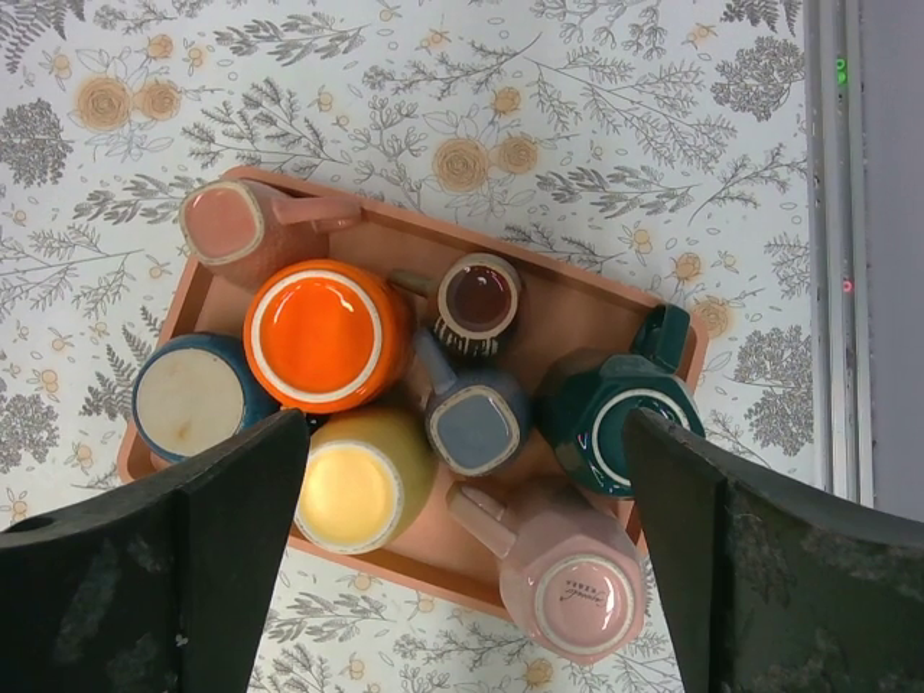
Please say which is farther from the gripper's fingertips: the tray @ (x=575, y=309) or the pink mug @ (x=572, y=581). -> tray
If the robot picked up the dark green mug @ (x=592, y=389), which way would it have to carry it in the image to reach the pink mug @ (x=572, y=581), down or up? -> down
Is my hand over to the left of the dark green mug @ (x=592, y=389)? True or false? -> true
